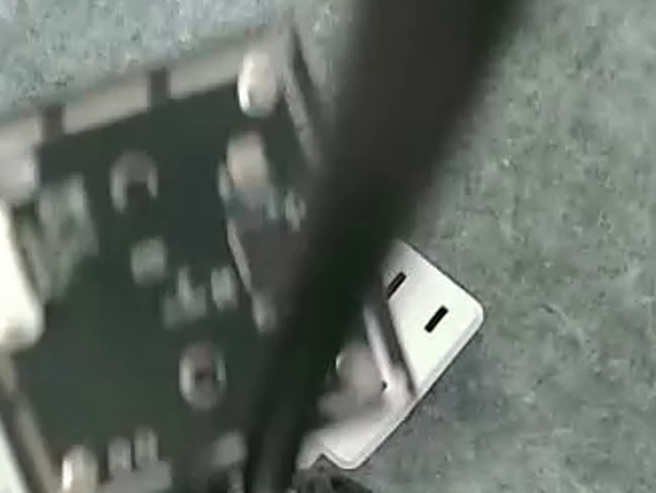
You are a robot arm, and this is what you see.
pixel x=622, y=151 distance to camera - 22 cm
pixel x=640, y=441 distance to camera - 22 cm
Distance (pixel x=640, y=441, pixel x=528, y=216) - 6 cm
